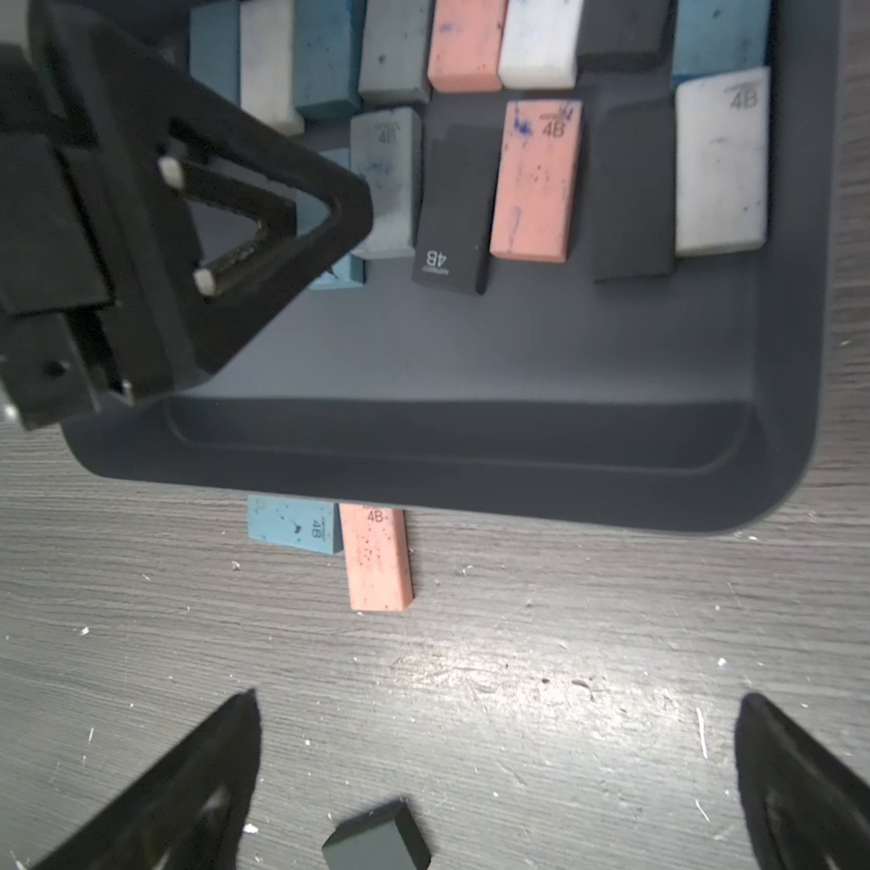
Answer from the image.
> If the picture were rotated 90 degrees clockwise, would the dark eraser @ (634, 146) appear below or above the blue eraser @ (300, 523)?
below
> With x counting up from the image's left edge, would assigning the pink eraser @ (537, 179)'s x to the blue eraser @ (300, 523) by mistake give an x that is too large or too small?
too large
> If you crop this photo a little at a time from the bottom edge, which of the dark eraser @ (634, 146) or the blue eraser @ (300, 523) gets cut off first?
the blue eraser
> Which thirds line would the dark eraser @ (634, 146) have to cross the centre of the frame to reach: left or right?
left
